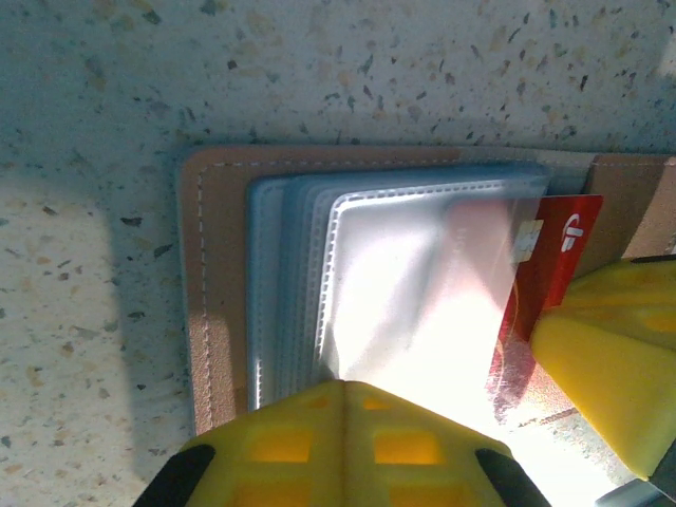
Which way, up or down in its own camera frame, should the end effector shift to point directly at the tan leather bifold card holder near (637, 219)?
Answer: Up.
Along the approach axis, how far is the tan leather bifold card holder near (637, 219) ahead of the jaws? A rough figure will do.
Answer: 0.05 metres.
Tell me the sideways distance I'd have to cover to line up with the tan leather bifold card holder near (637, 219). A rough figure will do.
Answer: 0.09 metres to the right.
